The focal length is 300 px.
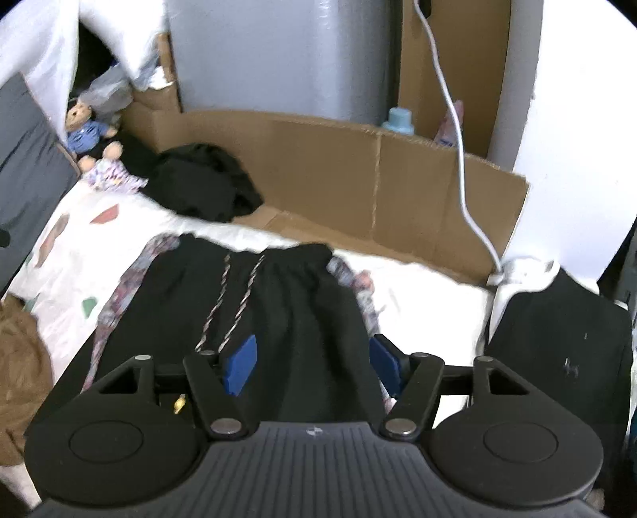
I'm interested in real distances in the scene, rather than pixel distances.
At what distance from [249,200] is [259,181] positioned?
48mm

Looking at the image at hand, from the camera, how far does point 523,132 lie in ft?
0.906

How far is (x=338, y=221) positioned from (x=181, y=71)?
553mm

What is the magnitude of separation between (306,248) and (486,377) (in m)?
0.407

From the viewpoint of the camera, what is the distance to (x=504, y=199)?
0.339 m

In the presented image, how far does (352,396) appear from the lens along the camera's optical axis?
30.8 centimetres

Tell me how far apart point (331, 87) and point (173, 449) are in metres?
0.562

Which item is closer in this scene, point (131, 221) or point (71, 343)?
point (71, 343)

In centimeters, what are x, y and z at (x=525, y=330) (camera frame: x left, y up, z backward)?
(-27.0, -7.6, -30.8)

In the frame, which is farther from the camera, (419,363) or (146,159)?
(146,159)

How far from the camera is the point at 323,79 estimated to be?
45.2 cm

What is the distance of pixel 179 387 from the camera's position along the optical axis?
0.272ft

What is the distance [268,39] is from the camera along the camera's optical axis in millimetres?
423

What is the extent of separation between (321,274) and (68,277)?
551mm

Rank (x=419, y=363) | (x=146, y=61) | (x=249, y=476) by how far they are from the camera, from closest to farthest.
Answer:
(x=249, y=476) → (x=419, y=363) → (x=146, y=61)

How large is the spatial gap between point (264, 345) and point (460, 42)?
70.5cm

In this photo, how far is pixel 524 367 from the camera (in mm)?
278

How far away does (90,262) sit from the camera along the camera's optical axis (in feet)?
1.636

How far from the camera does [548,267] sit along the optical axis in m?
0.355

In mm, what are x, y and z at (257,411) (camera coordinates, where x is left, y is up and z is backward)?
(68, -161, -312)

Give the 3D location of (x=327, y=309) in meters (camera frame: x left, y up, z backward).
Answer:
(-0.015, -0.050, -0.389)

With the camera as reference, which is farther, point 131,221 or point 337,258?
point 131,221

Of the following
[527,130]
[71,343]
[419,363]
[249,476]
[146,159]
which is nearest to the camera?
[249,476]
